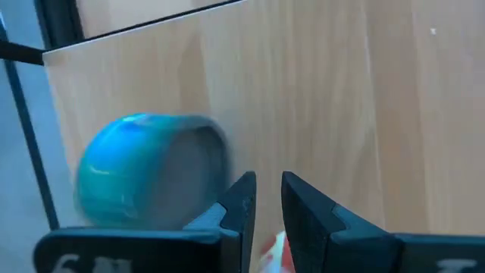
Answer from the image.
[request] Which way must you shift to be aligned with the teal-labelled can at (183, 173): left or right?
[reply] My answer: left.
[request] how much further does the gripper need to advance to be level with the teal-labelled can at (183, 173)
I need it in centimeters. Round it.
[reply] 3 cm ahead.
